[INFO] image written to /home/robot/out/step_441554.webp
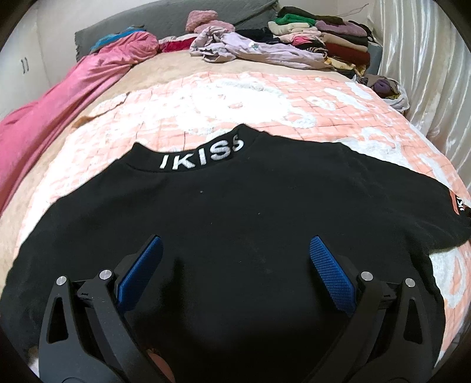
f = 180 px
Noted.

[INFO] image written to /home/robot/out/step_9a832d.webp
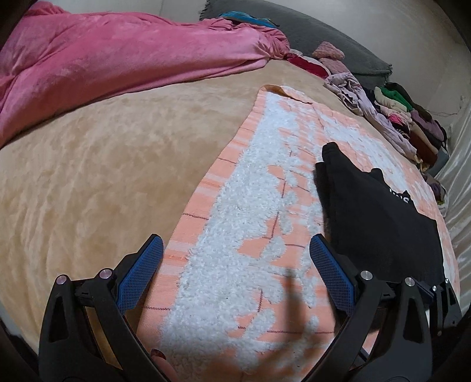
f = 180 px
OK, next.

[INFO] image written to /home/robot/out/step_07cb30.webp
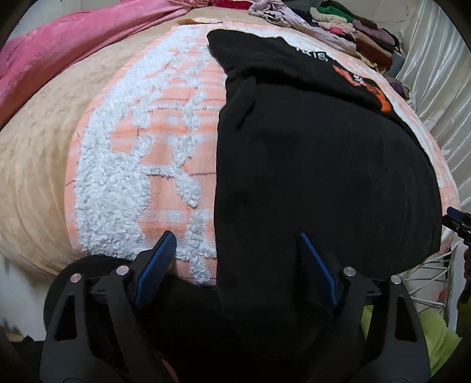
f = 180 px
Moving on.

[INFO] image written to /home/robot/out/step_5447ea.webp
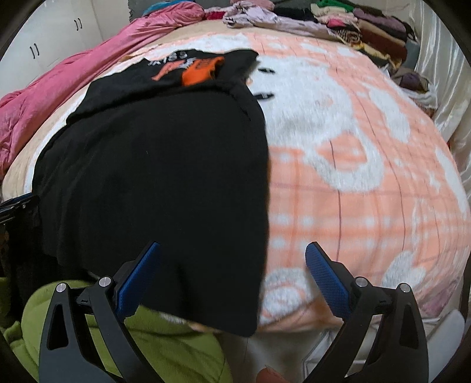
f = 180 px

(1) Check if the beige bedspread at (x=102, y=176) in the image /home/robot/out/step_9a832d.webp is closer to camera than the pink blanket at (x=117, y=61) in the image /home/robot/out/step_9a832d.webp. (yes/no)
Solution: Yes.
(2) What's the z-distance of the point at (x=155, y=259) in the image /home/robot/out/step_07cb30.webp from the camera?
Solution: 3.1 inches.
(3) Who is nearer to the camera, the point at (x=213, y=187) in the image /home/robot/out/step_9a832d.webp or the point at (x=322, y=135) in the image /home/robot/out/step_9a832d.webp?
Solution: The point at (x=213, y=187) in the image /home/robot/out/step_9a832d.webp.
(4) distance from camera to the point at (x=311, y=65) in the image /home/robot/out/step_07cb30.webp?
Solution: 9.5 inches.
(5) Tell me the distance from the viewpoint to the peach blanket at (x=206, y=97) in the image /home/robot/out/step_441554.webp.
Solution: 13.0 inches.
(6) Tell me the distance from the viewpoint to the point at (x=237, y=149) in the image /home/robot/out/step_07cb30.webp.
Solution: 4.6 inches.
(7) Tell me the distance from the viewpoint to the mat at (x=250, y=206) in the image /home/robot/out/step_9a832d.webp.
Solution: 6.6 inches.
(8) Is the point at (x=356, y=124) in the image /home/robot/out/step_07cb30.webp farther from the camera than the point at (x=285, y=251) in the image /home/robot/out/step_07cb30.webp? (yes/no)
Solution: Yes.
